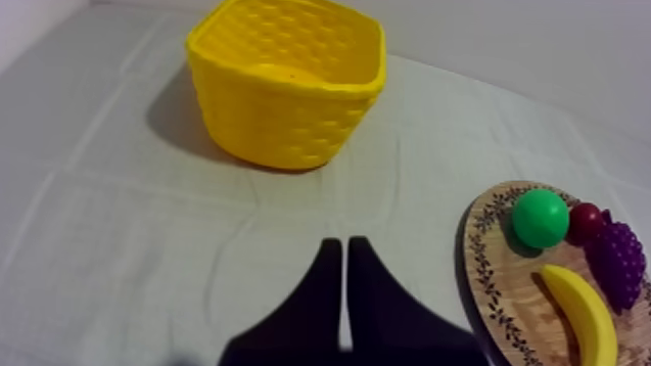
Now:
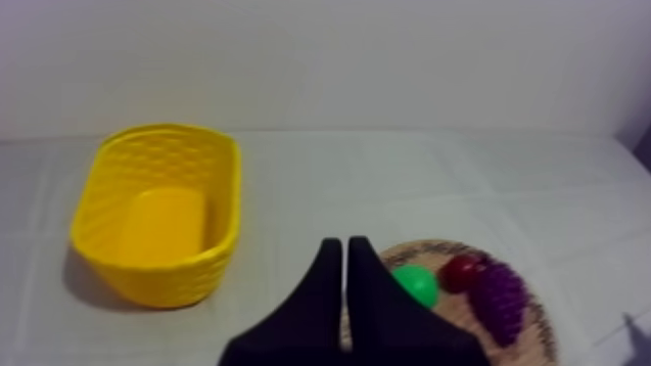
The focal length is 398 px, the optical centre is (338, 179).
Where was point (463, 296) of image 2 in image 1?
[581, 251]
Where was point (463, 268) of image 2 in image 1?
[589, 216]
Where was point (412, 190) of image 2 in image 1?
[533, 145]
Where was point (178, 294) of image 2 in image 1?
[288, 143]
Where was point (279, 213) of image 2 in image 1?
[402, 122]
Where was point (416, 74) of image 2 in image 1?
[548, 38]
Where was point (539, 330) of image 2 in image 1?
[649, 308]
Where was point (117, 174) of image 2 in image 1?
[242, 29]
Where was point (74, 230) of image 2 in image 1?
[190, 38]
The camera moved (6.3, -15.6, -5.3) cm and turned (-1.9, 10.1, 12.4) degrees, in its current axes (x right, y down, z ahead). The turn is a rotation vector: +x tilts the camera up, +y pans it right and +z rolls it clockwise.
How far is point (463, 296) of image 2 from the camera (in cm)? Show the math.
Same point in image 1: (581, 251)
Lens distortion: too large to triangulate
Estimated depth ≈ 55.0 cm
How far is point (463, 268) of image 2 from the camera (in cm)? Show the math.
Same point in image 1: (589, 216)
Lens distortion: too large to triangulate
Estimated depth ≈ 53.5 cm
